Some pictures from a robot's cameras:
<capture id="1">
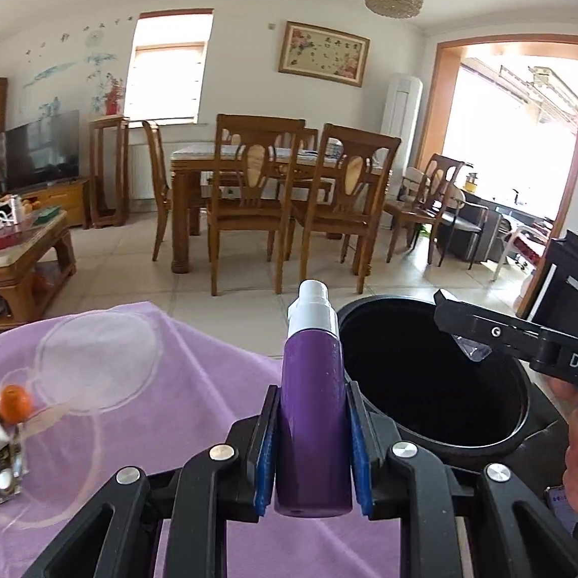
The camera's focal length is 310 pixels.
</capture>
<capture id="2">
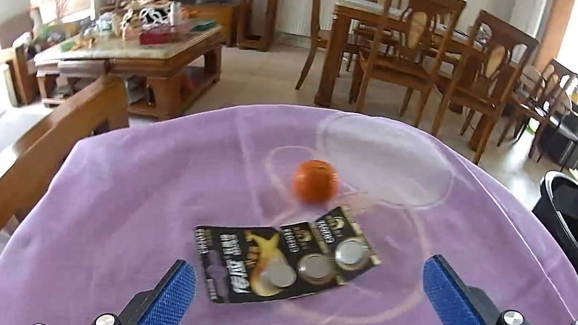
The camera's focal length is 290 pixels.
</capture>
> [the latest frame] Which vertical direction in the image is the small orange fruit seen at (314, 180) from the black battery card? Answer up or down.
Up
